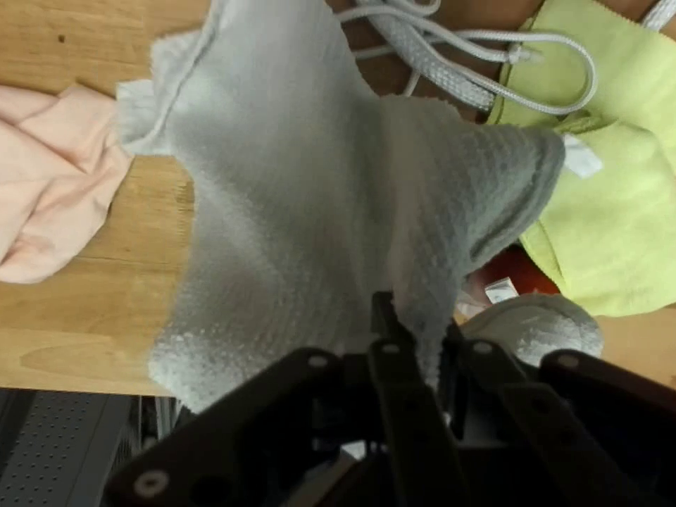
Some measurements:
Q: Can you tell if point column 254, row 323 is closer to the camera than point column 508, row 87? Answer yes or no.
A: Yes
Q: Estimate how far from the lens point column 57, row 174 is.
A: 34.7 cm
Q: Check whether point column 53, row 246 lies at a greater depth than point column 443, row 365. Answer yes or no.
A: Yes
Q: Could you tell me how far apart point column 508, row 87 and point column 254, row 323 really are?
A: 27.6 cm
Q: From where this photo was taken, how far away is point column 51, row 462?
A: 104.1 cm
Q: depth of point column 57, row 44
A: 33.4 cm
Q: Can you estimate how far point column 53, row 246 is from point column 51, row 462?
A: 88.6 cm
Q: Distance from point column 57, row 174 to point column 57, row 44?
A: 8.5 cm
